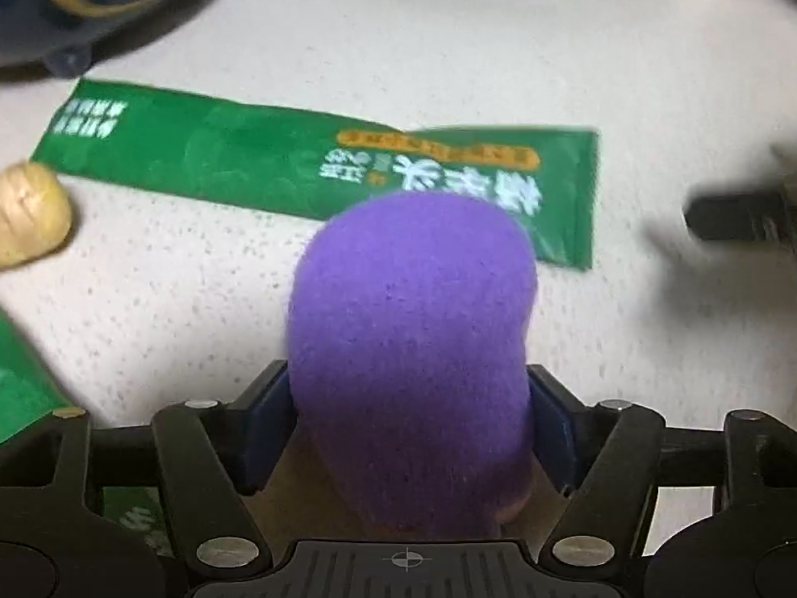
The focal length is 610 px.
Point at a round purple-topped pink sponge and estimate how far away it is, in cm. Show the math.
Position in the image: (411, 343)
Edges: (288, 362), (526, 366)
Size in pixels = √((526 - 288)² + (366 - 362)²) = 238 px
True size ≈ 5.7 cm
Distance from the camera = focal length · true size / size in pixels = 610 · 5.7 / 238 = 14.6 cm
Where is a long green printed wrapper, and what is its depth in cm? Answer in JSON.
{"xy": [273, 165], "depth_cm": 21.9}
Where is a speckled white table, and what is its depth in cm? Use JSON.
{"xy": [565, 62], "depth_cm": 29.2}
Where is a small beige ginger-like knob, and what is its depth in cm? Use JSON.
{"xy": [15, 223], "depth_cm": 19.1}
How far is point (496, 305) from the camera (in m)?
0.15
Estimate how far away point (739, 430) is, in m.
0.09
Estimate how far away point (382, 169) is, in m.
0.21
